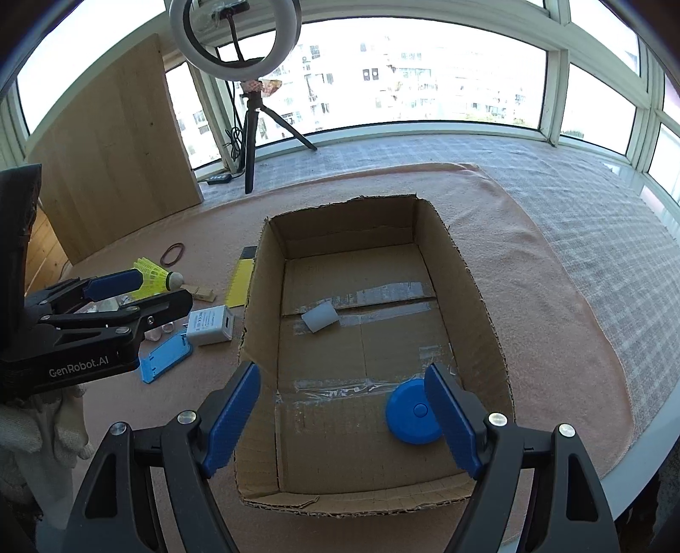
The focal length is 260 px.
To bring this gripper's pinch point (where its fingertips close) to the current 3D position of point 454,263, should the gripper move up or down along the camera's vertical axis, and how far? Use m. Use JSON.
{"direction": "up", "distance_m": 0.063}

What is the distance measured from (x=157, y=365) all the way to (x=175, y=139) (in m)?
0.412

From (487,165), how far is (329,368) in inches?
18.95

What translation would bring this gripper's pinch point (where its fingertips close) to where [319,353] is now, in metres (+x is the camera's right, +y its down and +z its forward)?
(-0.021, 0.015, 0.100)

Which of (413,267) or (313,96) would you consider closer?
(413,267)

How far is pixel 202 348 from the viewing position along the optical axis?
25.3 cm

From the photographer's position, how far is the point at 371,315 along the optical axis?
245 millimetres

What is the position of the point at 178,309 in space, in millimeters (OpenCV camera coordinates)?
(-103, 9, 144)

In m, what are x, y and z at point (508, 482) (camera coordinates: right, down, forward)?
(0.043, 0.048, 0.045)

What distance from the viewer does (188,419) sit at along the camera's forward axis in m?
0.069

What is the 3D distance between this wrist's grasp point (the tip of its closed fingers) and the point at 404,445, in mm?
98

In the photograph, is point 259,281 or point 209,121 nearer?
point 259,281

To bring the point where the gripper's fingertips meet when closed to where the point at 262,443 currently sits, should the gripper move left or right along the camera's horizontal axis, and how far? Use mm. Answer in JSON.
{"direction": "left", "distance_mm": 58}

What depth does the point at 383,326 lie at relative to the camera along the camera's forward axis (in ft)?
0.777

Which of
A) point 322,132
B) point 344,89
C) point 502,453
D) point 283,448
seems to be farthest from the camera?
point 322,132

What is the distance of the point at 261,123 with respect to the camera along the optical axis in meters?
0.501

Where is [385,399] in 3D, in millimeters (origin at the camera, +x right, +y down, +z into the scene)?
(35, 82, 195)

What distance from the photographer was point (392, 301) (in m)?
0.250

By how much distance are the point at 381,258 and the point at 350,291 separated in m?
0.054

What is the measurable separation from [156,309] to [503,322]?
0.284m

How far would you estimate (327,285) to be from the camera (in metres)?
0.272

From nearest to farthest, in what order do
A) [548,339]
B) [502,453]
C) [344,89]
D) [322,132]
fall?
[502,453] < [548,339] < [344,89] < [322,132]

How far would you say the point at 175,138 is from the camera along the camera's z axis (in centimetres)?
36.0

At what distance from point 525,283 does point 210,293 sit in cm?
36.6

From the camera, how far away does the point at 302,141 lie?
0.492 metres

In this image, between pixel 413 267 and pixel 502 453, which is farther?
pixel 413 267

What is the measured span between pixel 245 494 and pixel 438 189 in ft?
1.413
